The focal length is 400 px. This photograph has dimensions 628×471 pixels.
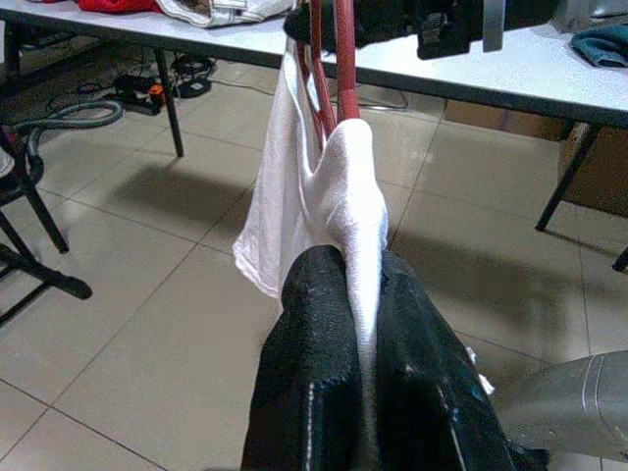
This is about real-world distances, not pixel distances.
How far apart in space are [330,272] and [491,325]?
1.086 m

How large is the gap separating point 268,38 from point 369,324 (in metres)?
0.538

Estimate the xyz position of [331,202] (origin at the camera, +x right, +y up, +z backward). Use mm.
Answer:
(3, 7, -86)

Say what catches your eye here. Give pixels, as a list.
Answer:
- white cloth [324,187]

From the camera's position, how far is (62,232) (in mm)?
1224

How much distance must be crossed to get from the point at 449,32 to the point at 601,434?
39.9 cm

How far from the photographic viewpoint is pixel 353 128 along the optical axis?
85mm

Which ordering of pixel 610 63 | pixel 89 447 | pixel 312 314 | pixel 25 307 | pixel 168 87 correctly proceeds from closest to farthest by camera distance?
pixel 312 314 → pixel 610 63 → pixel 89 447 → pixel 25 307 → pixel 168 87

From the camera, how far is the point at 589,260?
1.204 meters

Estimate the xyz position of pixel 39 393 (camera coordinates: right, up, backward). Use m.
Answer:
(-0.622, -0.354, -0.885)

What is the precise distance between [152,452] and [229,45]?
2.583ft

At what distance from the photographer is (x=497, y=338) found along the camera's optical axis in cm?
100.8

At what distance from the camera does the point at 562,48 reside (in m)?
0.507

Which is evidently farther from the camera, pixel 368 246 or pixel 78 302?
pixel 78 302

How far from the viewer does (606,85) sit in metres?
0.433

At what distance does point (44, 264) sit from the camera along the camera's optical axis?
1.133m

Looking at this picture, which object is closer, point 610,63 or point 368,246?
point 368,246

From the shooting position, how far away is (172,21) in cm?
57.9
